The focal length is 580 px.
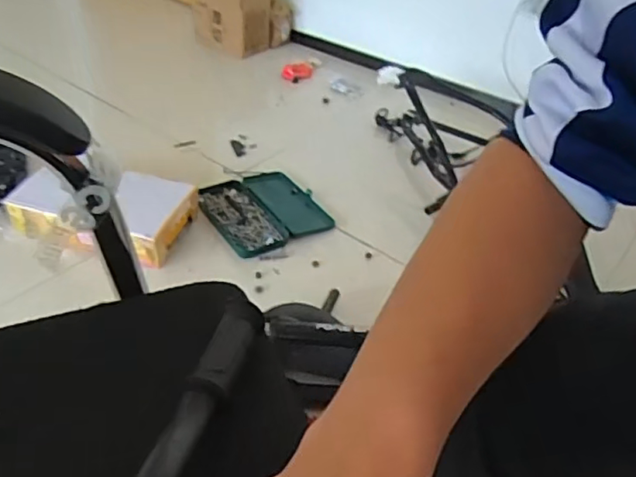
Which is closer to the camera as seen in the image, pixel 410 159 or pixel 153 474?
pixel 153 474

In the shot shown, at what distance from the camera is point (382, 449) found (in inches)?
8.51

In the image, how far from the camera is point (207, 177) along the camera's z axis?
1.385m

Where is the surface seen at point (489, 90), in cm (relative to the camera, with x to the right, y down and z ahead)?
(49.6, -43.5, 172.5)

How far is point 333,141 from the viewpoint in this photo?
1599 mm

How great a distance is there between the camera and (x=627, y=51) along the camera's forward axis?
266 millimetres

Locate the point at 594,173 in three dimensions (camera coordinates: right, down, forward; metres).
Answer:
(0.137, -0.033, 0.302)

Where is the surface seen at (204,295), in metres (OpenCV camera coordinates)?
(-0.095, 0.047, 0.471)

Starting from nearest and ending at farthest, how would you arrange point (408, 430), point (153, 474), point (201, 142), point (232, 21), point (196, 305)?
point (408, 430)
point (153, 474)
point (196, 305)
point (201, 142)
point (232, 21)

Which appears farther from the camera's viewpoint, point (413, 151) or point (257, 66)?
point (257, 66)

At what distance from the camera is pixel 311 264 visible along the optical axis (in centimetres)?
119.1

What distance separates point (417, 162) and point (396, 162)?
0.089m

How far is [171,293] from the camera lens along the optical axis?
1.519 ft

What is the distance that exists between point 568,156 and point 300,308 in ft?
2.230

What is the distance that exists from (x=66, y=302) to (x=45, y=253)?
31.93 inches

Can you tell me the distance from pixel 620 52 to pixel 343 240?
0.986 metres

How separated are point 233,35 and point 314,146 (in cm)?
63.6

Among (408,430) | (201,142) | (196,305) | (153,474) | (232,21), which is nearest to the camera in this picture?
(408,430)

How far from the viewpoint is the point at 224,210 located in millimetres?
1274

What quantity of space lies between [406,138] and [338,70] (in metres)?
0.446

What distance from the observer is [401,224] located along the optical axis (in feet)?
4.358

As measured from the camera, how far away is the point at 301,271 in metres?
1.178

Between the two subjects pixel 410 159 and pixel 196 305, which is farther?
pixel 410 159
